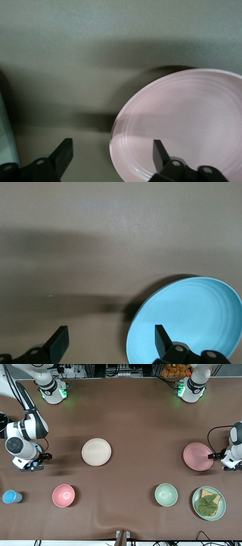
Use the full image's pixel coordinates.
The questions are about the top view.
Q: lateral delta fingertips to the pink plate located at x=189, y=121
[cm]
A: Right 9.9 cm
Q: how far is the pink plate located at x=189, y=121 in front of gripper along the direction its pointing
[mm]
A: 30 mm
